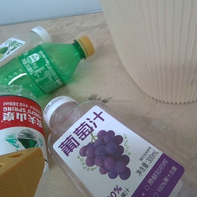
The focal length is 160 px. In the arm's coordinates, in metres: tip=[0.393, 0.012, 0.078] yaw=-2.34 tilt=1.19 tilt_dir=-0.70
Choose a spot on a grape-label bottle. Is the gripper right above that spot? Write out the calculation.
Grape-label bottle: pixel (116, 156)
Where the gripper would land: (130, 168)
Gap right in the picture ≈ -0.010 m
Gap up in the picture ≈ 0.010 m
Picture right, in the arm's axes = (cos(yaw), sin(yaw)) = (cos(-2.34), sin(-2.34)) = (-0.696, -0.718)
Picture up, in the arm's axes = (-sin(yaw), cos(yaw)) = (0.718, -0.696)
Move = gap right · picture right + gap up · picture up = -0.010 · (-0.696, -0.718) + 0.010 · (0.718, -0.696) = (0.014, 0.000) m
Target = tip + move = (0.393, 0.012) + (0.014, 0.000) = (0.407, 0.012) m
Distance to move = √(0.014² + 0.000²) = 0.014 m
Lined up (within 0.02 m)? 0.014 < 0.02, so yes
